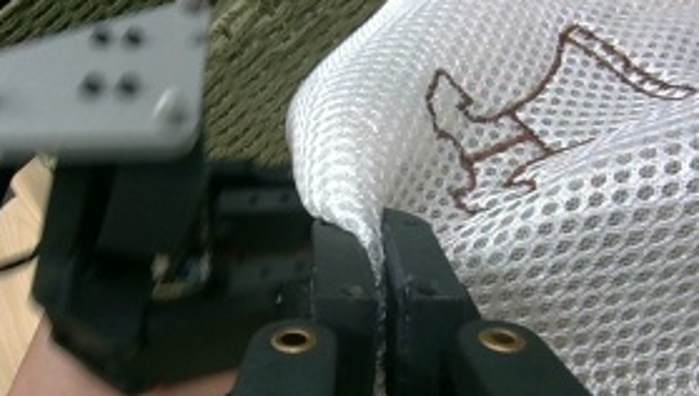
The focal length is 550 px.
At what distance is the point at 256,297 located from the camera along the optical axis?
0.14 m

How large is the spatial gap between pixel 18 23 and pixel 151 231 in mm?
400

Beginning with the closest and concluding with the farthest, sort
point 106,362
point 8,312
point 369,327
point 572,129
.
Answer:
point 369,327
point 106,362
point 572,129
point 8,312

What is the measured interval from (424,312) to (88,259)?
0.09 meters

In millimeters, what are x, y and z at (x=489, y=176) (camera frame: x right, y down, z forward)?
(37, -5, 146)

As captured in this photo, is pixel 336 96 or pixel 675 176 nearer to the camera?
pixel 675 176

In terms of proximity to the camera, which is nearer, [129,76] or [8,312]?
[129,76]

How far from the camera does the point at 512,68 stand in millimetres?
171

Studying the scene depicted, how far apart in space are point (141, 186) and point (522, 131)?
0.11m

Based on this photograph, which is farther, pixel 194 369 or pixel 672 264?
pixel 194 369

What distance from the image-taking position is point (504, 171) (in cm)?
14.8

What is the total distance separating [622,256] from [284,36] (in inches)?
9.49

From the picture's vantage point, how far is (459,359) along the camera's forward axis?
0.07 metres

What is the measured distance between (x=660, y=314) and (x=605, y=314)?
0.01m

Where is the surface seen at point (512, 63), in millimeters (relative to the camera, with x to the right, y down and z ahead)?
(50, -41, 172)

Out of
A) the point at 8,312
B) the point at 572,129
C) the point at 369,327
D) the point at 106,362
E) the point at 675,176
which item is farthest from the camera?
the point at 8,312

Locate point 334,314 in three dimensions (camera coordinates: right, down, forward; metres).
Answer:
(-0.002, 0.017, 0.077)

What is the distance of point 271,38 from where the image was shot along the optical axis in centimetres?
30.5

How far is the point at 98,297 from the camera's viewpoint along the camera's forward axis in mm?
129

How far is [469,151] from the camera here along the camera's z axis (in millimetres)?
152

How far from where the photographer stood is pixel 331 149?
0.382 feet

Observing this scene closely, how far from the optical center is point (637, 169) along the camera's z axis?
0.361 feet

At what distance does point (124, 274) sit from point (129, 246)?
0.01 metres
